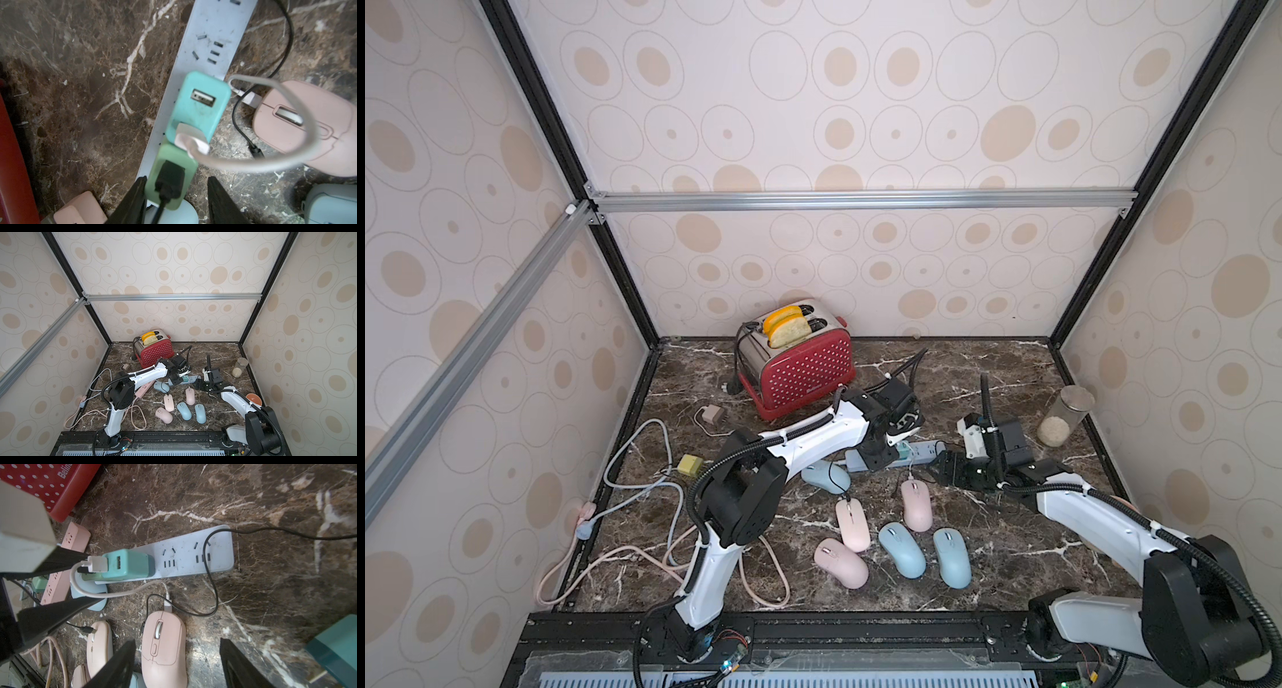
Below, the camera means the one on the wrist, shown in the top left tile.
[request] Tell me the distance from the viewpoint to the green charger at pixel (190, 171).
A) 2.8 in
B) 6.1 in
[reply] A)
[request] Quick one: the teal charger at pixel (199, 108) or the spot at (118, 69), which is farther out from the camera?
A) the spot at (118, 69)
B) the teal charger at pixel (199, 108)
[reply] A)
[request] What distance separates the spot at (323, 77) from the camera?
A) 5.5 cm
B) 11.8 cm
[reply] B)
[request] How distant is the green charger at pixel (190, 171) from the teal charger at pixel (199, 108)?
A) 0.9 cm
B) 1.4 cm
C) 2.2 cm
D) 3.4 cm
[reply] D)
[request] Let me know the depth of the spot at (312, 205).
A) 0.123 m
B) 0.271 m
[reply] A)
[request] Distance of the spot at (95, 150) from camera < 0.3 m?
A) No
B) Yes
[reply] B)
